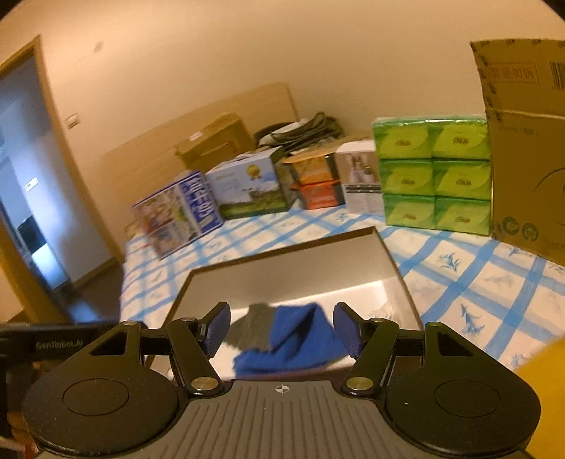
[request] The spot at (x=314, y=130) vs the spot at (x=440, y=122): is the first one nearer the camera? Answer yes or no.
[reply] no
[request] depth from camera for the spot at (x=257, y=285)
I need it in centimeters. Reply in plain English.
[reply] Approximately 48.1 cm.
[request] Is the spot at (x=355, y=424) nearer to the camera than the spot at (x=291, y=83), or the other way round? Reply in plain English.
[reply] It looks like the spot at (x=355, y=424) is nearer.
